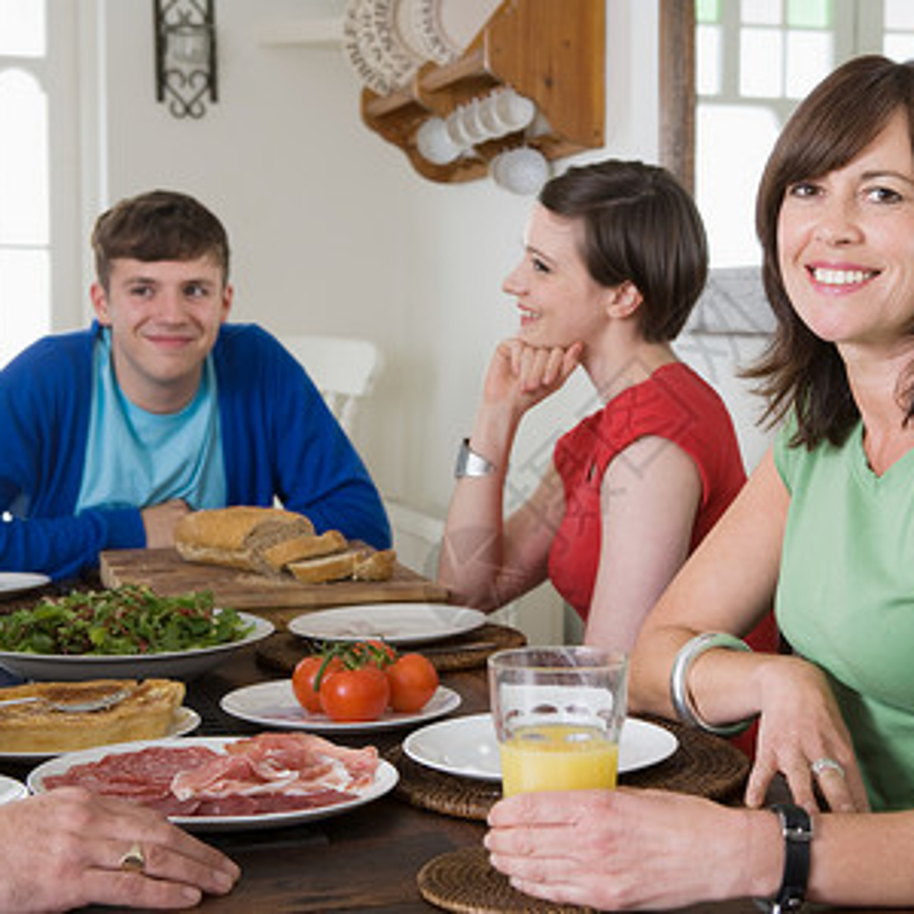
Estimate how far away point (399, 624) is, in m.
1.84
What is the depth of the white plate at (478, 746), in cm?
127.6
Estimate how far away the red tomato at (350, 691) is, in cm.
138.2
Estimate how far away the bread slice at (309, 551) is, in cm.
208.4
